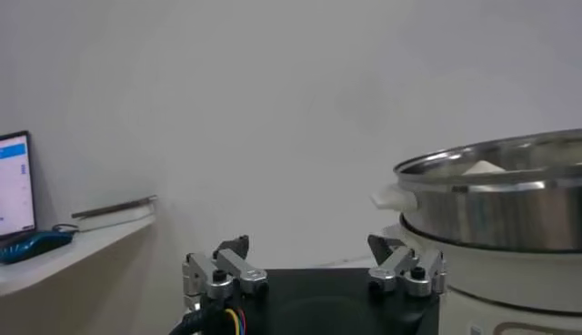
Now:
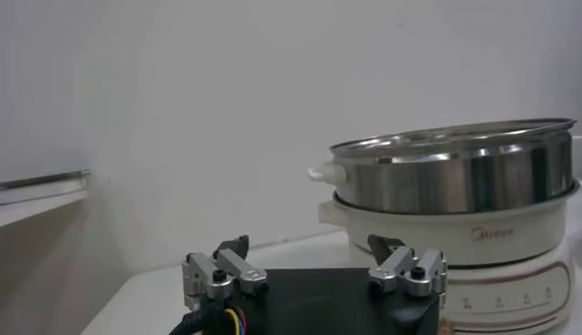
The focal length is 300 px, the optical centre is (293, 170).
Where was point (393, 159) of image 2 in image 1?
[470, 188]
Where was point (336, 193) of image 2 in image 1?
[403, 217]
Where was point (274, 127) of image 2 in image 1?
[328, 145]
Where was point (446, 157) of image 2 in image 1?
[541, 185]
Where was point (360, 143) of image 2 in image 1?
[426, 159]
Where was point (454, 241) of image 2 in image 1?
[556, 282]
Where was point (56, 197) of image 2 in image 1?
[130, 223]
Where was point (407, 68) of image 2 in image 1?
[470, 71]
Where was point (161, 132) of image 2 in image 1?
[218, 156]
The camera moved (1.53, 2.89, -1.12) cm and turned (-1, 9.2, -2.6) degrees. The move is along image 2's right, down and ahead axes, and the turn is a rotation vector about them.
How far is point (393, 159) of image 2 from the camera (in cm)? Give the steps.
Same point in image 1: (470, 188)
Lens distortion: small
Corrected for the turn = (470, 188) rotated by (1, -9.2, 2.6) degrees = (409, 188)
Disparity in y = 188 − 159 = 29 px
Pixels from centre = 188 − 170 = 18 px
Depth = (focal length × move down − pixels from centre × move ahead) / disparity = (300 × 2.89 − 18 × (-1.12)) / 29 = (867 − (-20.16)) / 29 = 887.16 / 29 = 30.6 cm
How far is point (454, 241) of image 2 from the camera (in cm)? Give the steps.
Same point in image 1: (556, 282)
Lens distortion: small
Corrected for the turn = (556, 282) rotated by (1, -9.2, 2.6) degrees = (475, 273)
Disparity in y = 273 − 241 = 32 px
Pixels from centre = 273 − 170 = 103 px
Depth = (focal length × move down − pixels from centre × move ahead) / disparity = (300 × 2.89 − 103 × (-1.12)) / 32 = (867 − (-115.36)) / 32 = 982.36 / 32 = 30.7 cm
